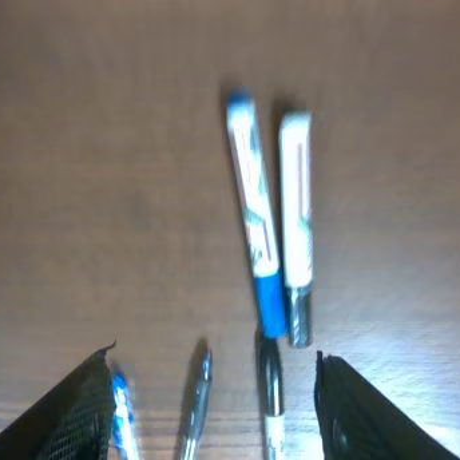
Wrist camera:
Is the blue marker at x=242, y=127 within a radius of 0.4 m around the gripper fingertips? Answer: Yep.
